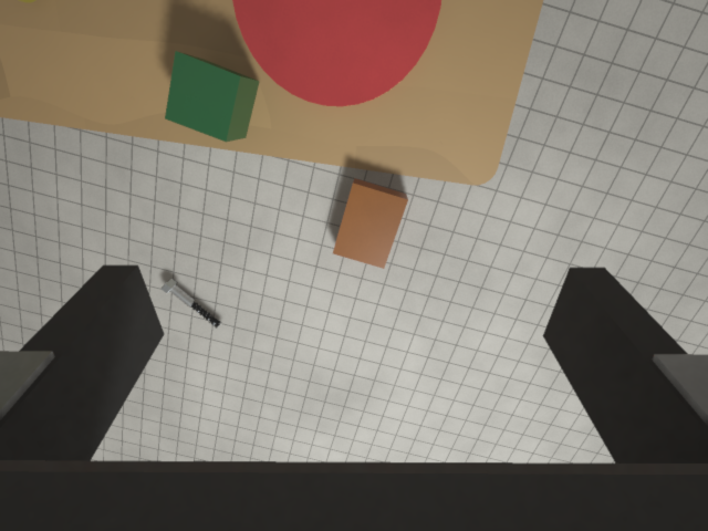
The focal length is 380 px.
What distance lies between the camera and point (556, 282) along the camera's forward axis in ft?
0.795

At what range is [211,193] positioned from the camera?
0.763 feet

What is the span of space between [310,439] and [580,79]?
0.302 meters

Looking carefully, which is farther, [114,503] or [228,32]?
[228,32]

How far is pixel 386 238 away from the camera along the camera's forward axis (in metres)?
0.220

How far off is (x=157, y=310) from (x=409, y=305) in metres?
0.176

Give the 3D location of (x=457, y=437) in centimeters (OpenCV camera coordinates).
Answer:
(8.0, 13.4, 29.5)

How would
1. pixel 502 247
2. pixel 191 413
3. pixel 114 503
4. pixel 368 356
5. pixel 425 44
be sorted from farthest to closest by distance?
pixel 191 413 → pixel 368 356 → pixel 502 247 → pixel 425 44 → pixel 114 503

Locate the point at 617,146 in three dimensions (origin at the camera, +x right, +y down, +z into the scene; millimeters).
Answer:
(146, -66, 210)

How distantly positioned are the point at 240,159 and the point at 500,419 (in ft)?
0.851

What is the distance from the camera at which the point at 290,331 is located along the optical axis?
0.267 metres

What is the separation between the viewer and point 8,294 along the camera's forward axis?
0.880ft

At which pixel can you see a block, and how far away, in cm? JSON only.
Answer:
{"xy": [370, 224], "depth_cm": 21.7}

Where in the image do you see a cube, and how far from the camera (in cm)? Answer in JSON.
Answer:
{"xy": [210, 97], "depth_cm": 18.2}

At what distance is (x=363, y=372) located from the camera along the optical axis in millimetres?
277

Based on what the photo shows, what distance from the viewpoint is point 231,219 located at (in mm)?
238

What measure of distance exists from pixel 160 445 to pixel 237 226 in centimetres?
20.9

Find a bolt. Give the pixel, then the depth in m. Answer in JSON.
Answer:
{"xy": [189, 301], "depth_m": 0.254}

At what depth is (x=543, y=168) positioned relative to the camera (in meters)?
0.217

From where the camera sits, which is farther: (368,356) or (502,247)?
(368,356)
